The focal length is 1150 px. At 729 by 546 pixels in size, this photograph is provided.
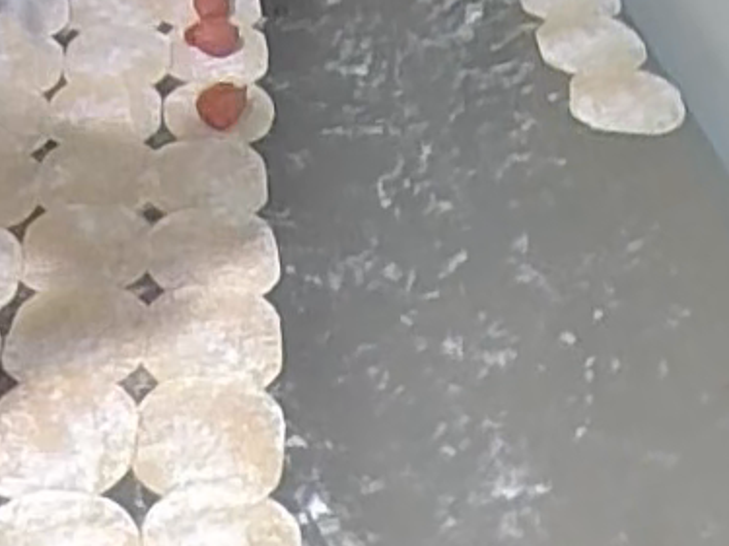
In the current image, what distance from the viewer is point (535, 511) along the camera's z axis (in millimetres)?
608

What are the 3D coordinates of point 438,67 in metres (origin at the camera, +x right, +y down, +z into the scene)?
(0.055, -0.157, 0.878)

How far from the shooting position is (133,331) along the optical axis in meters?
0.672

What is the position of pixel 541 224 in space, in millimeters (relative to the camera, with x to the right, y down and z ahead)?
(113, -32, 764)

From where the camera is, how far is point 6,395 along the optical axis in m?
0.626

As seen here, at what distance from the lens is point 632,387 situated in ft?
2.220

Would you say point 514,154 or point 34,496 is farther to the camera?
point 514,154

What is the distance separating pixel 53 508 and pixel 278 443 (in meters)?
0.122

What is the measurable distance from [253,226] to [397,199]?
0.100m

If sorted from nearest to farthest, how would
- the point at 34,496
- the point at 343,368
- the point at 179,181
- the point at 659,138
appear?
the point at 34,496
the point at 343,368
the point at 179,181
the point at 659,138

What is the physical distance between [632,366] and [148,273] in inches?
11.43

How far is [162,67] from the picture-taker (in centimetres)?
84.4

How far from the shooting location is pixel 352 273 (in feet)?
2.362

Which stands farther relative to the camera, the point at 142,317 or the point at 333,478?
the point at 142,317

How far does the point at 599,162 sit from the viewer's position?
32.19 inches

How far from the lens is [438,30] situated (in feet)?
2.991

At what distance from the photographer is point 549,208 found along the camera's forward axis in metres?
0.776

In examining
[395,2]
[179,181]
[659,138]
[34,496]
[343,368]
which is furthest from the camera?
[395,2]

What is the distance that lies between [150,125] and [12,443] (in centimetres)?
28.3

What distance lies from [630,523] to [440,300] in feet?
0.568

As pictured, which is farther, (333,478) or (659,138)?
(659,138)

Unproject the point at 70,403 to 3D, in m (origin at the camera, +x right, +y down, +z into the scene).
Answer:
(-0.162, 0.072, 0.630)

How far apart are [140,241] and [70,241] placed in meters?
0.045
